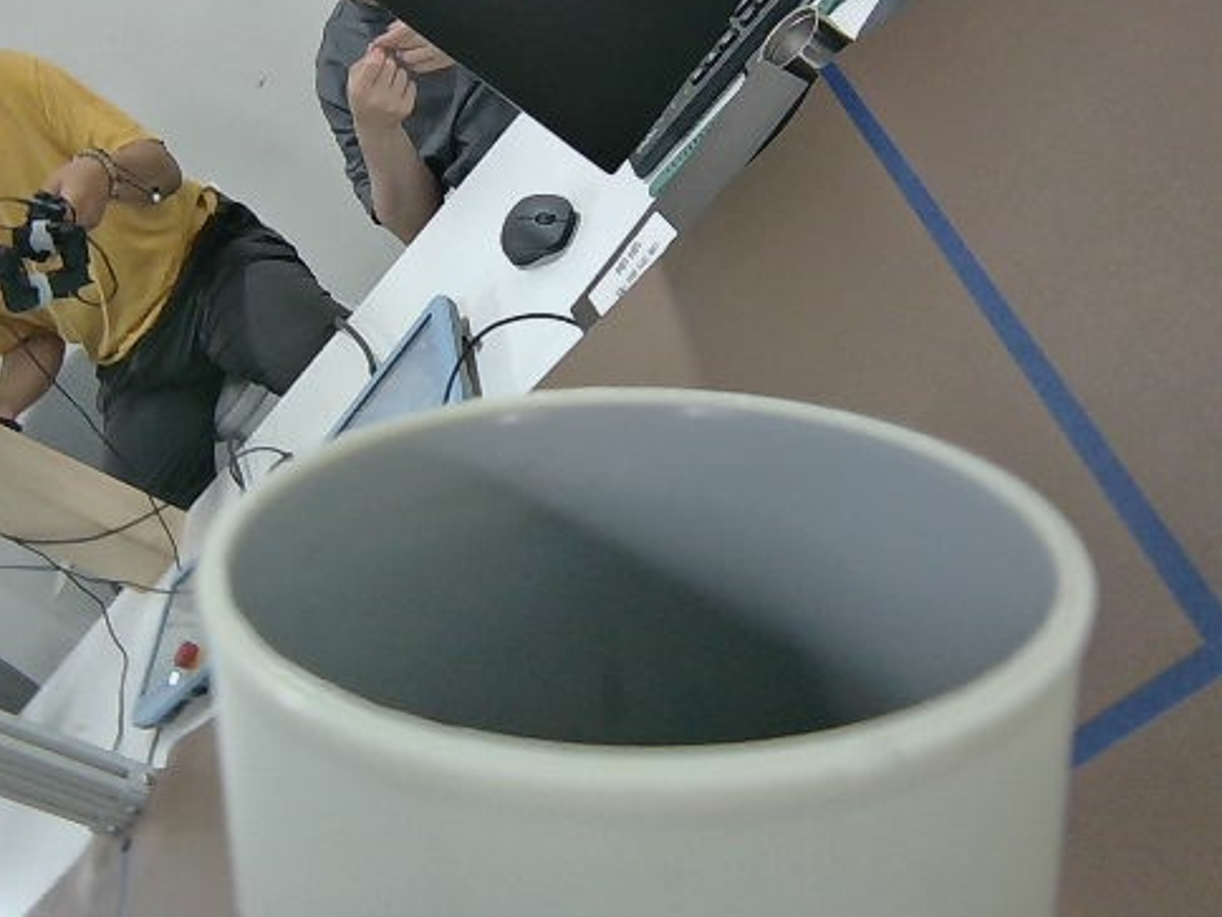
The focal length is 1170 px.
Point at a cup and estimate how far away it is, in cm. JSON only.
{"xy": [569, 653], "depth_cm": 14.9}
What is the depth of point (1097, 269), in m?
0.437
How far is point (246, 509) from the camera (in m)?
0.119
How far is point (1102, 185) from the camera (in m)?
0.455
